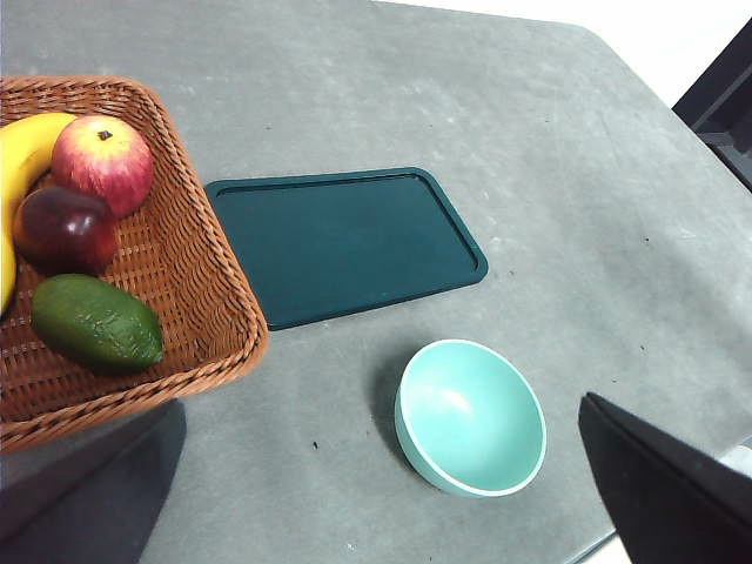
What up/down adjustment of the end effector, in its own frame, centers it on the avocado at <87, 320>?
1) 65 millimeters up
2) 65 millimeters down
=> 2) 65 millimeters down
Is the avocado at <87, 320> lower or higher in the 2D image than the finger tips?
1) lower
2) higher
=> 2) higher
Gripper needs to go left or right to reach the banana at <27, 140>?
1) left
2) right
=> 1) left
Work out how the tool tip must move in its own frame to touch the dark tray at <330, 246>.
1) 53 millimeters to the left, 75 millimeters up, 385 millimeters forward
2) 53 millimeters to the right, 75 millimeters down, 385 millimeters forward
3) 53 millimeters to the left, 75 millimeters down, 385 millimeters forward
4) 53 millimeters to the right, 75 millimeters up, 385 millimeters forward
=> 3) 53 millimeters to the left, 75 millimeters down, 385 millimeters forward
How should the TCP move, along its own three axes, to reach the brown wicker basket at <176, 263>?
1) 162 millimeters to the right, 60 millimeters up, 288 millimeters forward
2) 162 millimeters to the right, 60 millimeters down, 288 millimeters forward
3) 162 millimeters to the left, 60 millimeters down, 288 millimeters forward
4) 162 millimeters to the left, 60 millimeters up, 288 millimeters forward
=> 3) 162 millimeters to the left, 60 millimeters down, 288 millimeters forward
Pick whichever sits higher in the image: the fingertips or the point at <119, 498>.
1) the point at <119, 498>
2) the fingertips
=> 2) the fingertips
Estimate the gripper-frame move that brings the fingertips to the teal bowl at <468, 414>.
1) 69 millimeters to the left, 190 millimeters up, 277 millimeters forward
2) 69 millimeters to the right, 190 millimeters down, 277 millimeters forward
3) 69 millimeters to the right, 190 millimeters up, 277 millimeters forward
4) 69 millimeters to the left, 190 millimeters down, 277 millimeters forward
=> 2) 69 millimeters to the right, 190 millimeters down, 277 millimeters forward
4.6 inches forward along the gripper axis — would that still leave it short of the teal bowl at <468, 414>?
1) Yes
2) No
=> 1) Yes
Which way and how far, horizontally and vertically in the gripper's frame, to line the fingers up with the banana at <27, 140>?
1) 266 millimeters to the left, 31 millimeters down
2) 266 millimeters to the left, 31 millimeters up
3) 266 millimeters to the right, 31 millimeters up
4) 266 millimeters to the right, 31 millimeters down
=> 2) 266 millimeters to the left, 31 millimeters up
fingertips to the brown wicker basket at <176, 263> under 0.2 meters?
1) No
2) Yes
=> 1) No
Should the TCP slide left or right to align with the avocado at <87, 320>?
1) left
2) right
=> 1) left
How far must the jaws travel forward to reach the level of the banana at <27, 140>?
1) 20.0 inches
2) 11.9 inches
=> 2) 11.9 inches
